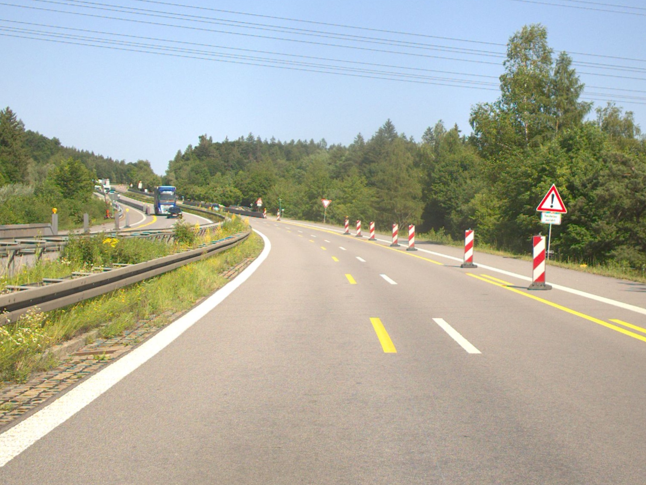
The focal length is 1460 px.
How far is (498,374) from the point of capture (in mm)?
14062

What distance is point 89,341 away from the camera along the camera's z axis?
17.5m

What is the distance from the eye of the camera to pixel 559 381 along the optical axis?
532 inches

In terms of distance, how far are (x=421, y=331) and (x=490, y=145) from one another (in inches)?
2428

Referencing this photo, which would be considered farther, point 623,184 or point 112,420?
point 623,184

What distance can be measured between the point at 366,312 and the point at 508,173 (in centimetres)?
5660

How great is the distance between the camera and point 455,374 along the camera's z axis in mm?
14053

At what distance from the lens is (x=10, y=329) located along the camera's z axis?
13720 mm

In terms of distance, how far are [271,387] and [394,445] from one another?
3.44 metres

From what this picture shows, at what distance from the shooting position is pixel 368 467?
8.83 m

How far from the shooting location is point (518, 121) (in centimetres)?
7669

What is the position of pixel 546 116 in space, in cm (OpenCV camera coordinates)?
(1172, -655, 7658)

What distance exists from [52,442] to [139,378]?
392 cm

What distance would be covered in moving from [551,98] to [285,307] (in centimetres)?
5621

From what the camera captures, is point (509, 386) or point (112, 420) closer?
point (112, 420)

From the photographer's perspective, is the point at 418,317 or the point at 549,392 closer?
the point at 549,392

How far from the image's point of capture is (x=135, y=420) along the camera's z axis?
424 inches

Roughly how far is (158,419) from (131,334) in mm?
7998

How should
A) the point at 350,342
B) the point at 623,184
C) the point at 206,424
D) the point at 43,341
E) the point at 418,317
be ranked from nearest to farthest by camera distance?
the point at 206,424 → the point at 43,341 → the point at 350,342 → the point at 418,317 → the point at 623,184

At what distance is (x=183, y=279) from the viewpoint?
27.8 meters

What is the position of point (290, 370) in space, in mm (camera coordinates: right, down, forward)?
(-314, 1239, 14281)

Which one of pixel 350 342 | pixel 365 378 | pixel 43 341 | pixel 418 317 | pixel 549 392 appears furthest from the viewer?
pixel 418 317

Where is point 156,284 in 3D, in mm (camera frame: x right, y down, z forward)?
(-2661, 657, 23384)
